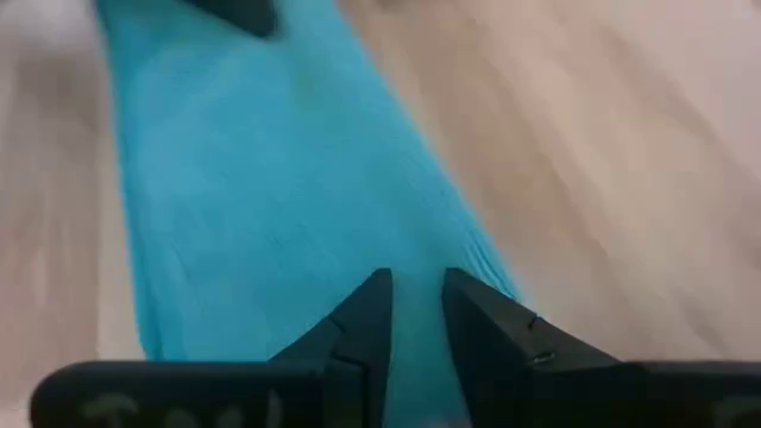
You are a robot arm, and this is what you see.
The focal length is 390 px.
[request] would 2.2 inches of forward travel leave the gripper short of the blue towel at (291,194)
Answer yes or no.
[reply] no
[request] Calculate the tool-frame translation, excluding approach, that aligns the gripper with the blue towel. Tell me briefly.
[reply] Just 1.6 inches left and 0.6 inches up.
